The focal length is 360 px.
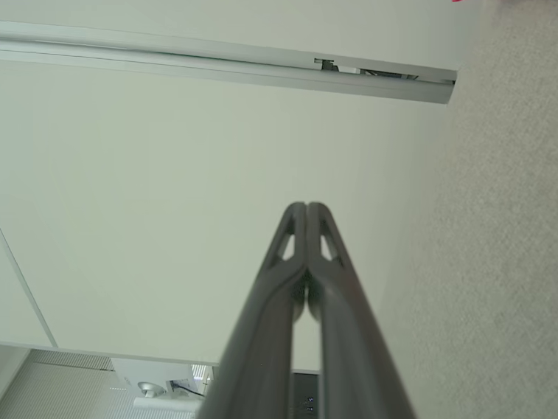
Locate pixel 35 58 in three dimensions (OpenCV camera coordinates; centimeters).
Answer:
(-45.5, -28.3, 69.4)

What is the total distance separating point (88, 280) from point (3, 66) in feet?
1.938

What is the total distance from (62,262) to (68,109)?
473 millimetres

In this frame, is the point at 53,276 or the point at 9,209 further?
the point at 53,276

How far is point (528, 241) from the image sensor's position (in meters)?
0.207

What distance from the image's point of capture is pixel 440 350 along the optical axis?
314 mm

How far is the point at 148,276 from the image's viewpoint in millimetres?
1040

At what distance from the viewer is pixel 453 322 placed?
29.3 centimetres

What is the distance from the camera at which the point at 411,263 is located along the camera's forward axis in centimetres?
42.0

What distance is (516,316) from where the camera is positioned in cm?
21.4

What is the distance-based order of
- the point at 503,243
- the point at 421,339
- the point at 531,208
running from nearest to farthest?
the point at 531,208
the point at 503,243
the point at 421,339

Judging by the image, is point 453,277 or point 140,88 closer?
point 453,277

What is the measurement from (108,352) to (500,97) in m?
1.385

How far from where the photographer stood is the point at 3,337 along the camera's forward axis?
4.115ft

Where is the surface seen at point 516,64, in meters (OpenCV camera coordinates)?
(0.168, -0.103, 0.237)

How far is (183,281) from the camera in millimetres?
1044

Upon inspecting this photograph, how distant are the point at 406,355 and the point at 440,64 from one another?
504 mm

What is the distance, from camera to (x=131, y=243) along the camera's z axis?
96.9cm

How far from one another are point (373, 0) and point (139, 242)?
0.774 m

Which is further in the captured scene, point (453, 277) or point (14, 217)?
point (14, 217)

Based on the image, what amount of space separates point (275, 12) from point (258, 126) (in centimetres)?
21.4

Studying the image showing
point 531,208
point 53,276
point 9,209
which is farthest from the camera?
point 53,276

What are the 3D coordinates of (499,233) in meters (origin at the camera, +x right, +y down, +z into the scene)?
(0.153, 0.017, 0.239)
